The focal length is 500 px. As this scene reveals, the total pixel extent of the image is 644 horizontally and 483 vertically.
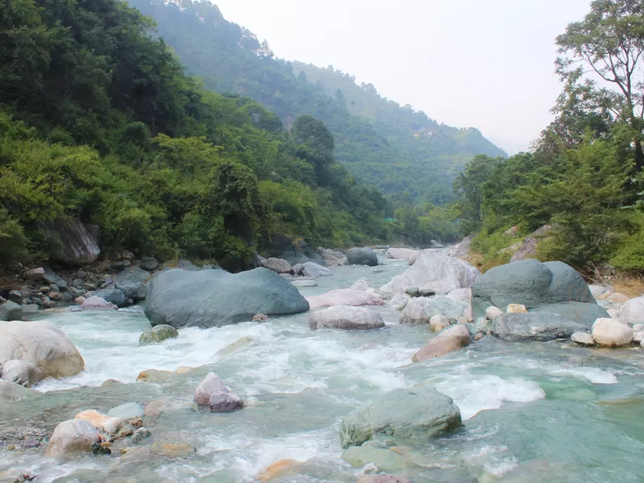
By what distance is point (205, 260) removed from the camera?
22.4 meters

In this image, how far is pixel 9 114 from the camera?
66.3 ft

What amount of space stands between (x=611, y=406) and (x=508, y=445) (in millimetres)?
1758

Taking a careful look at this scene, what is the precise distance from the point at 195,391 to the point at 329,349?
3.05 m

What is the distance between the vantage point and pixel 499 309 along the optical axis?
998 centimetres

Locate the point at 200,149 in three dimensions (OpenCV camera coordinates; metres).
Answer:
(-6.94, -5.27, 28.46)

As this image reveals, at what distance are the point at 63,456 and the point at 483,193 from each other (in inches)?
1244

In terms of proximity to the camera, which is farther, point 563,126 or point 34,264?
point 563,126

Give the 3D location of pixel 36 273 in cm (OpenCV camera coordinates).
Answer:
(-825, 91, 1409)

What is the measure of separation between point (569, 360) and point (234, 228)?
1900 centimetres

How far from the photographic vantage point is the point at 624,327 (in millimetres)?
8335

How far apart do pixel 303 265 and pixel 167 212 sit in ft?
25.5

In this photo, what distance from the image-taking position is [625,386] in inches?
246

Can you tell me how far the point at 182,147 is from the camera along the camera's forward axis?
27570 millimetres

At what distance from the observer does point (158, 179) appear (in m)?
23.4

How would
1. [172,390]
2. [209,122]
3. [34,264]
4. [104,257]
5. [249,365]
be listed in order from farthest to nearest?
[209,122] > [104,257] > [34,264] > [249,365] > [172,390]

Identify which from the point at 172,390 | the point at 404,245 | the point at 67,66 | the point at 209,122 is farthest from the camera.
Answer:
the point at 404,245

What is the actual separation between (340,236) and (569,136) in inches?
1058

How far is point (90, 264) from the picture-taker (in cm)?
1698

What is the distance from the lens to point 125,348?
8581 millimetres

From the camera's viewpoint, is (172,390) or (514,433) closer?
(514,433)

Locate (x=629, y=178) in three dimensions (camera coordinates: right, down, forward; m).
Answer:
(10.23, -2.09, 17.32)

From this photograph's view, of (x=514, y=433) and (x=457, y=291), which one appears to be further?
(x=457, y=291)
